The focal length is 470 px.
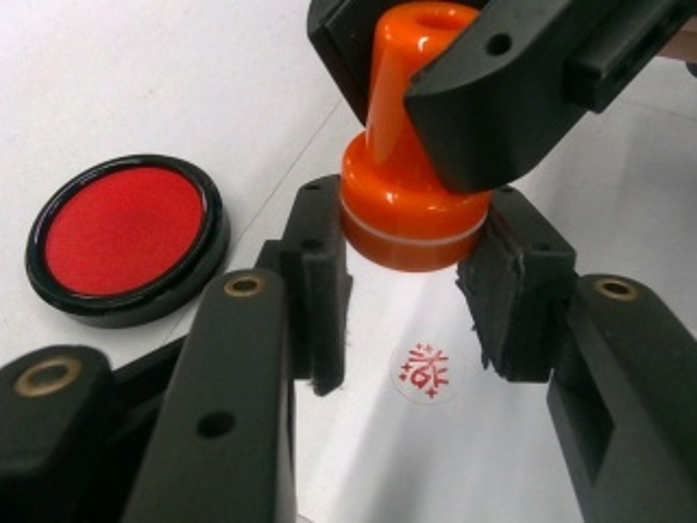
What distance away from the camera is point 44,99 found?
232 mm

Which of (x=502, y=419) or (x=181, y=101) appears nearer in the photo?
(x=502, y=419)

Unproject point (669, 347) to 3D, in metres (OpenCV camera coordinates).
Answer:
(0.044, 0.012, 0.062)

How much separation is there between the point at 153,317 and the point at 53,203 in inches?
2.36

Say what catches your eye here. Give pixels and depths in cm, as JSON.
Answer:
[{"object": "orange stamp", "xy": [406, 164], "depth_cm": 8.1}]

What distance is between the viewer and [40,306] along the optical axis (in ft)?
0.566

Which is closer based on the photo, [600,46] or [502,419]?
[600,46]

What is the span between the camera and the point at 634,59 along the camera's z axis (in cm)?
6.4

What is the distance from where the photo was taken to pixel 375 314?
0.527ft

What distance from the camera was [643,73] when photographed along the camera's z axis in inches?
8.49

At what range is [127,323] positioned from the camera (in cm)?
16.2

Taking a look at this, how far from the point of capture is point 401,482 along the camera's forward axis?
0.133 m

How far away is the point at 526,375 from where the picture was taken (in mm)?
87

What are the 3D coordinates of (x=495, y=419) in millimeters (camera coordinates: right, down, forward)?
(44, 47, 139)

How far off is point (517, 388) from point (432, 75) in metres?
0.110

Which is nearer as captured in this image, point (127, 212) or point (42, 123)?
point (127, 212)

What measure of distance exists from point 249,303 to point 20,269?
0.155 metres

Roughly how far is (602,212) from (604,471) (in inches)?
5.38
